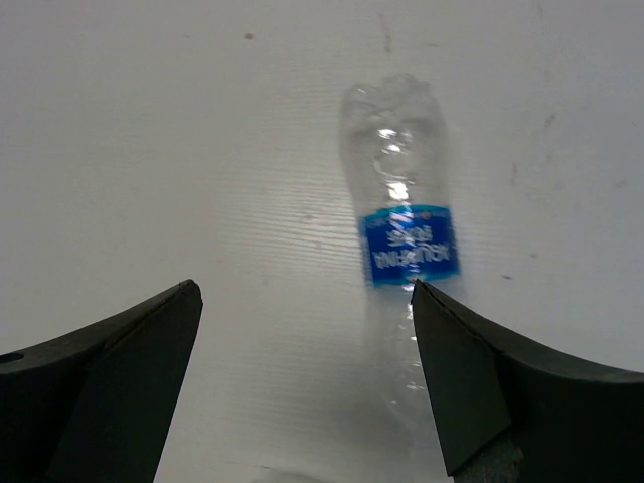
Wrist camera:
Which would the camera see as farther away: the spot at pixel (82, 217) or the spot at pixel (328, 466)? Answer in a sentence.

For the spot at pixel (82, 217) versus the spot at pixel (328, 466), the deeper object is the spot at pixel (82, 217).

From where this photo was taken, how far away is the spot at pixel (21, 145)? Answer in a sentence.

The spot at pixel (21, 145) lies at roughly 33.9 centimeters from the camera.

What depth would a depth sensor at the camera report for the spot at pixel (546, 191)? Answer in a sentence.

The distance between the lens and the spot at pixel (546, 191) is 25.4 centimeters.

How far off is the spot at pixel (298, 59) from the spot at pixel (21, 145)? Answer in a sentence.

Measured in 3D, the distance from the spot at pixel (21, 145) to the spot at pixel (298, 59) is 25.3 centimeters.

Between the spot at pixel (328, 466) and the spot at pixel (546, 191), how far is it? Answer in a sentence.

A straight line from the spot at pixel (546, 191) to the spot at pixel (328, 466) would be 23.2 centimeters long.

